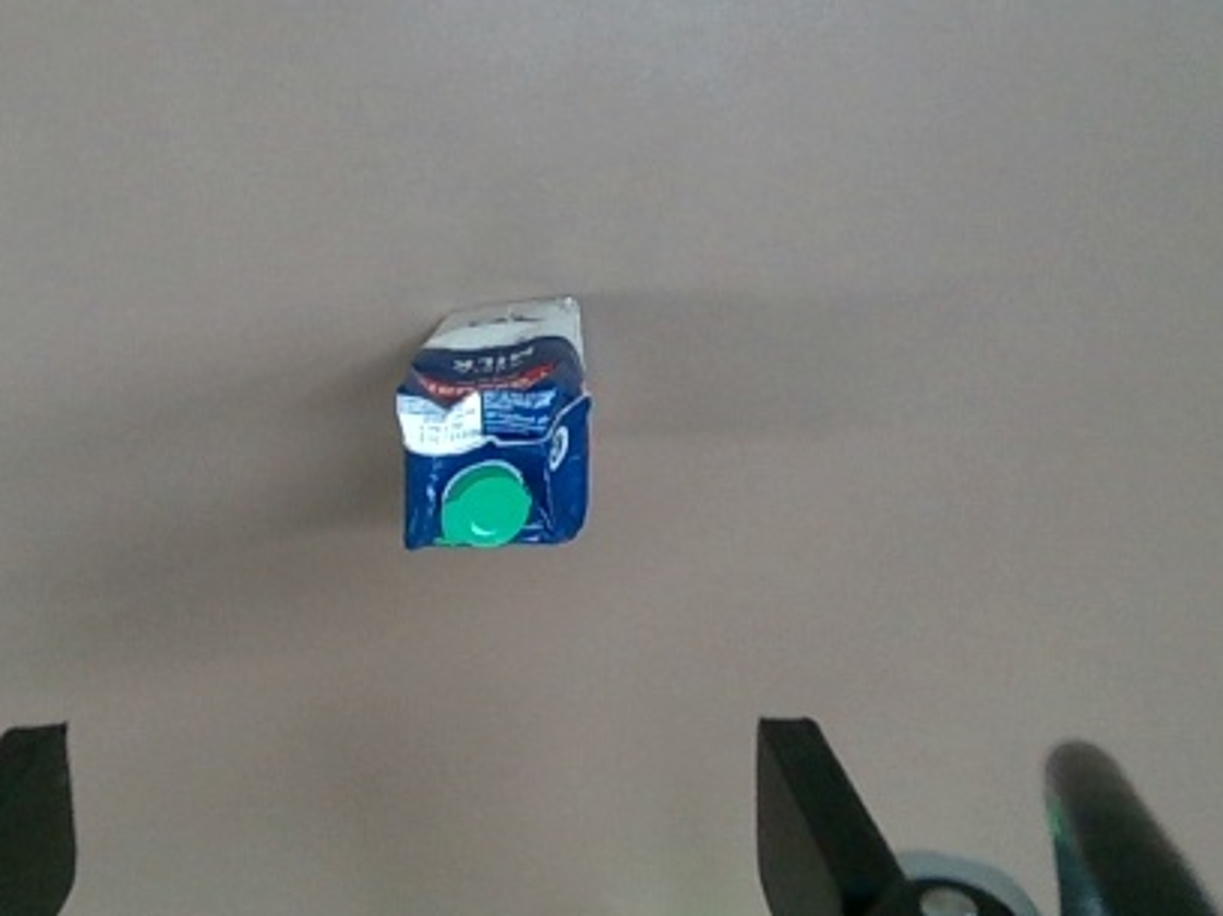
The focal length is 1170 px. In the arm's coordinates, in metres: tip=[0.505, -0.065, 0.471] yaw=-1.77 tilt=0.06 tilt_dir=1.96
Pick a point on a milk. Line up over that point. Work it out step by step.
Milk: pixel (494, 436)
Going straight down, the gripper lands at: (508, 295)
Offset right in the picture ≈ 0.000 m
Offset up in the picture ≈ -0.027 m
Picture right, in the arm's axes = (cos(yaw), sin(yaw)) = (cos(-1.77), sin(-1.77)) = (-0.198, -0.980)
Picture up, in the arm's axes = (-sin(yaw), cos(yaw)) = (0.980, -0.198)
Move = offset right × picture right + offset up × picture up = 0.000 × (-0.198, -0.980) + (-0.027) × (0.980, -0.198) = (-0.026, 0.005) m
Target = tip + move = (0.505, -0.065) + (-0.026, 0.005) = (0.479, -0.060) m
Distance to move = √((-0.026)² + 0.005²) = 0.026 m
Lined up before moving (within 0.02 m)? 0.026 ≥ 0.02, so no
